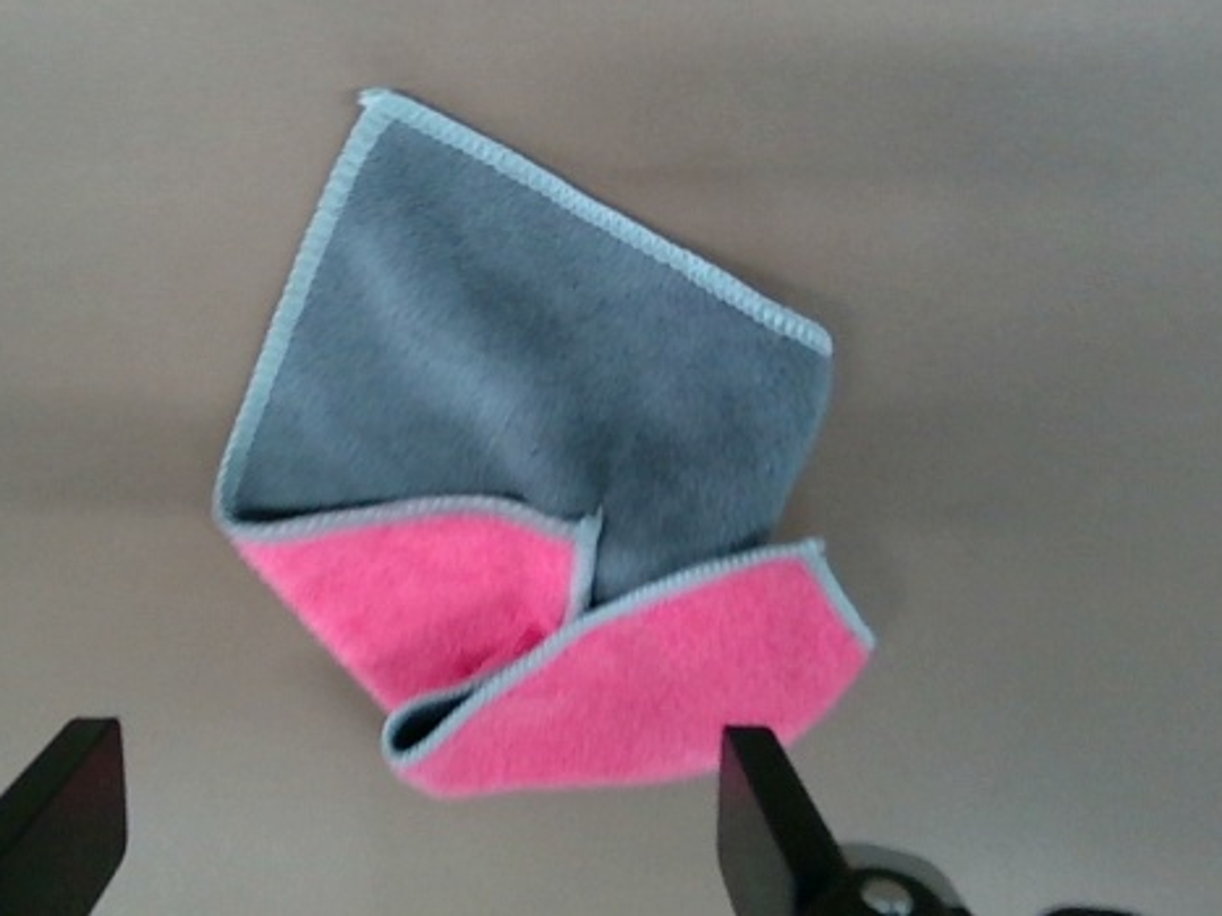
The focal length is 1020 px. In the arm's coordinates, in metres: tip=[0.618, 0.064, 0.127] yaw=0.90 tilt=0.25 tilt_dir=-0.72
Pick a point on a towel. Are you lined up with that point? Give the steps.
Towel: pixel (524, 438)
Going straight down, the gripper lands at: (459, 432)
Error right in the picture: about 0.018 m
Error up in the picture: about 0.000 m
Picture right, in the arm's axes = (cos(yaw), sin(yaw)) = (cos(0.90), sin(0.90)) = (0.622, 0.783)
Picture up, in the arm's axes = (-sin(yaw), cos(yaw)) = (-0.783, 0.622)
Move = error right * picture right + error up * picture up = 0.018 * (0.622, 0.783) + 0.000 * (-0.783, 0.622) = (0.011, 0.014) m
Target = tip + move = (0.618, 0.064) + (0.011, 0.014) = (0.629, 0.078) m
Length of the move = sqrt(0.011^2 + 0.014^2) = 0.018 m
Lined up (within 0.02 m)? 0.018 < 0.02, so yes
